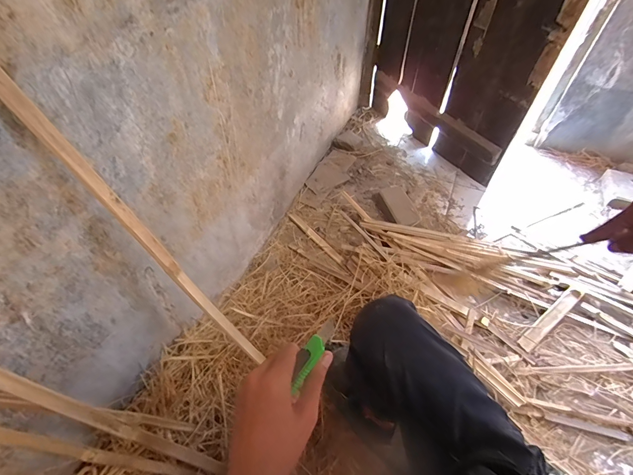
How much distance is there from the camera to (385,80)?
1654mm

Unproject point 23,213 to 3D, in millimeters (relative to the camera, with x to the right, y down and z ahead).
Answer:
(-397, -32, 457)

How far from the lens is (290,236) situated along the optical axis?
1259 millimetres

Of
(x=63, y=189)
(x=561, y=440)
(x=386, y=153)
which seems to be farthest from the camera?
(x=386, y=153)

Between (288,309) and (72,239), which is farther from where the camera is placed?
(288,309)

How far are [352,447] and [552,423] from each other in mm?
530

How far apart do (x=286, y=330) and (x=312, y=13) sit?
37.71 inches

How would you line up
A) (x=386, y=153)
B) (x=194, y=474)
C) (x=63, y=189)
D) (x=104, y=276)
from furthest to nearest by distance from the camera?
(x=386, y=153), (x=194, y=474), (x=104, y=276), (x=63, y=189)

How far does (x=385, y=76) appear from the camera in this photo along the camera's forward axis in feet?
5.409

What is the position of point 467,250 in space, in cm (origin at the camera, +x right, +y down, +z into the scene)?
(53.5, 4.7, 120.2)

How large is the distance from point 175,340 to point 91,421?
33.7 cm

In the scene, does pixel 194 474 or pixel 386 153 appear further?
pixel 386 153

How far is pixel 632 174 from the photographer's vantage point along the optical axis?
4.836 feet

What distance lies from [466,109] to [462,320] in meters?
0.881

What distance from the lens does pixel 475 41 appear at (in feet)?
4.069

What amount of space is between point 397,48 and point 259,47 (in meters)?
0.950

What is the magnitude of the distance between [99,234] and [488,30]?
134.7 centimetres

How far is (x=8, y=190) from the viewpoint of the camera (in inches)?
17.02

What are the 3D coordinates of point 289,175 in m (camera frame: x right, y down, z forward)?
(-0.102, -0.230, 1.263)

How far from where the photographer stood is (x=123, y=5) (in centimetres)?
49.5

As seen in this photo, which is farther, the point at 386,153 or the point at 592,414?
the point at 386,153

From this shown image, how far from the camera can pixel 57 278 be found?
0.530 m

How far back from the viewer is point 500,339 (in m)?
1.020
